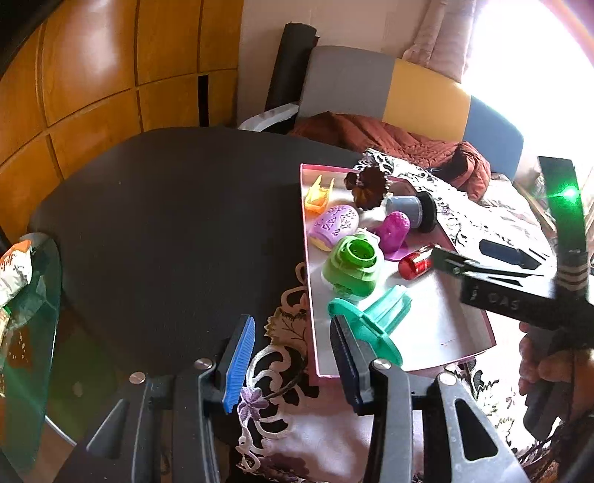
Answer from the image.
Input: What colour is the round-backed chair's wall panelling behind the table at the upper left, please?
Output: The panelling is an orange-brown wood colour.
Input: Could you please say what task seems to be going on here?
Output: It looks like grippers are being used to pick up or sort small objects in a shallow tray.
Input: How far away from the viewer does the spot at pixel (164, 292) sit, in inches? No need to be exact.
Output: About 7 in
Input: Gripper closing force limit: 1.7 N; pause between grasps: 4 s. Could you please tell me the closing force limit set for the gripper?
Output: The gripper's closing force limit is 1.7 N.
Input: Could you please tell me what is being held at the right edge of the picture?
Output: It is a black hand-held device with a glowing green light.
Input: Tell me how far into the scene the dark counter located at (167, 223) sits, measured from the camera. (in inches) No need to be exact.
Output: About 10 in
